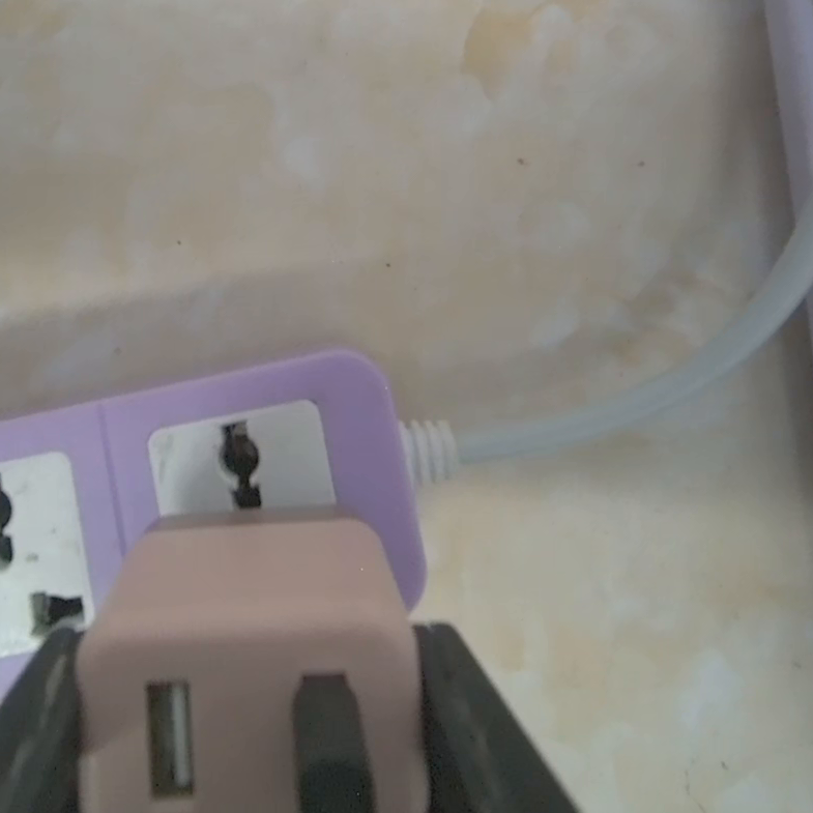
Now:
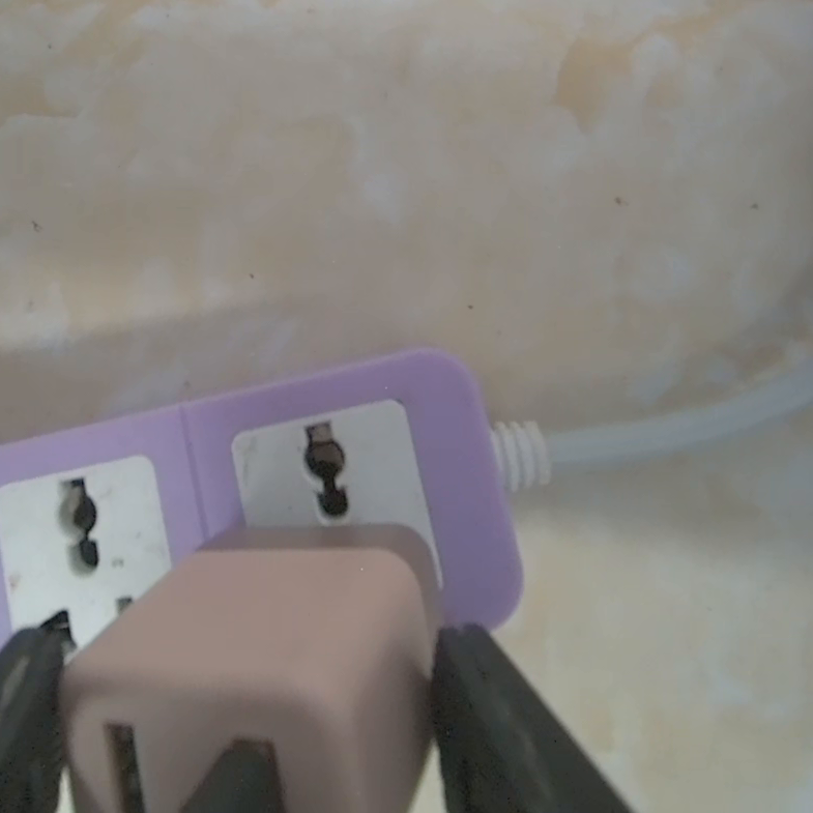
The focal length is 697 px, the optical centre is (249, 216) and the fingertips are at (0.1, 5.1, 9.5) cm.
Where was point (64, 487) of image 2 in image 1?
out of view
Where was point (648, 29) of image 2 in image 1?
[546, 0]
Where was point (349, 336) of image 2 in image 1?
[273, 299]
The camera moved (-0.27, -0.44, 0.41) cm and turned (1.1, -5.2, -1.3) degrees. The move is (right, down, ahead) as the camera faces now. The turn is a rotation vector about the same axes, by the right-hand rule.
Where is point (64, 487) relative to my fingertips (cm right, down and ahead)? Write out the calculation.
Same point in image 1: out of view, so can't triangulate
Depth by eye ≈ 12.6 cm
Right of the camera ≈ -3.3 cm
Down from the camera ≈ 4.6 cm
From the fingertips = (right, down, depth) - fingertips = (-3.3, 4.6, 12.6) - (0.1, 5.1, 9.5) = (-3.4, -0.5, 3.1) cm
Is that point where the fingertips would close? no
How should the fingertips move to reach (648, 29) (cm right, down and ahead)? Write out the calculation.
Same point in image 1: (546, 0)
Lens distortion: small
With the camera's turn undone = (546, 0) rotated by (-1.1, 5.2, 1.3) degrees = (627, 13)
Disparity in x = 627 - 648 = -21 px
Pixels from centre = 627 - 249 = 378 px
Depth = (focal length × move right - pixels from centre × move ahead) / disparity = (697 × (-0.27) - 378 × 0.41) / (-21) = (-188.19 - 154.98) / (-21) = -343.17 / (-21) = 16.3 cm
Right of the camera ≈ 9.4 cm
Down from the camera ≈ -4.1 cm
From the fingertips = (right, down, depth) - fingertips = (9.4, -4.1, 16.3) - (0.1, 5.1, 9.5) = (9.3, -9.2, 6.8) cm
Is that point where the fingertips would close? no
